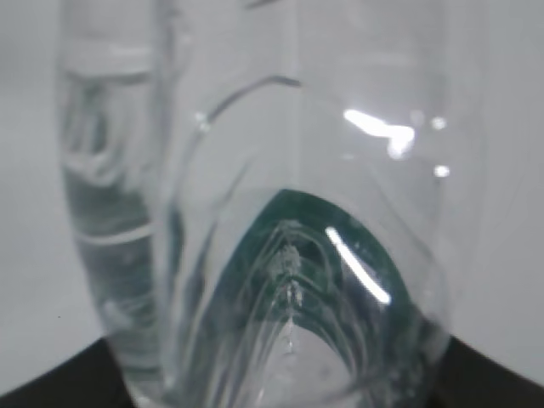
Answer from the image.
> What is the distance between the camera and pixel (509, 129)? I need it in inches.
~14.0 inches
> How far off is pixel (10, 64) from whoever took this picture? I need it in inches.
~7.4 inches
> Estimate depth: pixel (14, 371). I need it in inches.
~8.3 inches
> need distance pixel (54, 67) to pixel (52, 181)
I need it in inches.
~2.3 inches
> 20 inches: is pixel (40, 324) farther than that from the camera? (yes/no)
no
> depth from camera for pixel (54, 67)
I need it in inches.
~8.5 inches
> What's the camera's distance to pixel (52, 181)? I need it in inches.
~8.8 inches
> How much distance lies between pixel (48, 319) and pixel (10, 64), point to point? I need it in inches.
~5.3 inches
